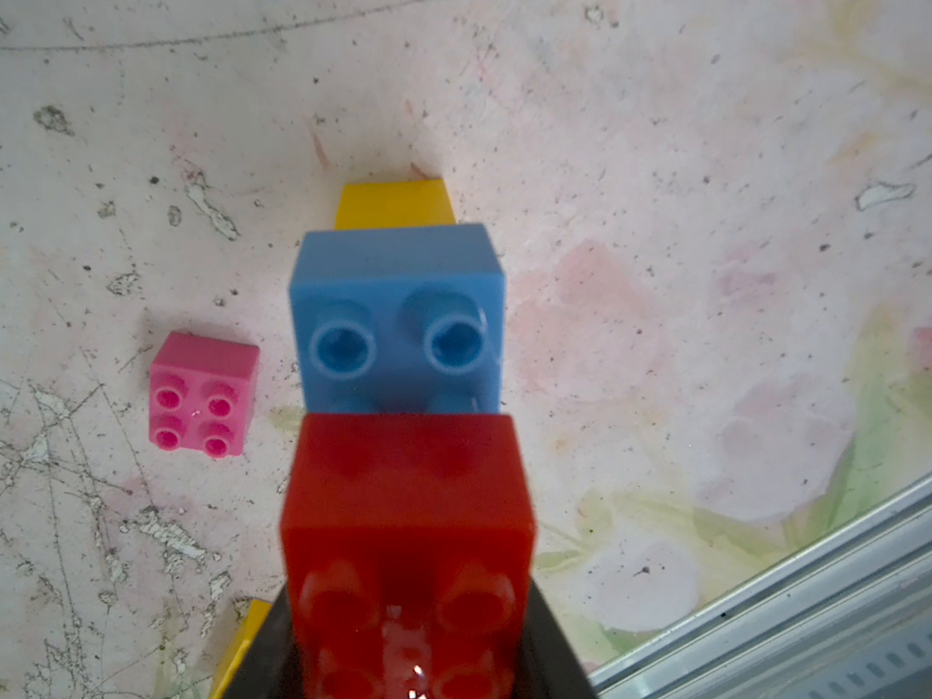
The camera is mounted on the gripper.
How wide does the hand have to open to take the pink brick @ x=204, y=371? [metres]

0.032

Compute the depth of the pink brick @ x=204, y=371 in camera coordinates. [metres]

0.176

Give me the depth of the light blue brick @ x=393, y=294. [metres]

0.080

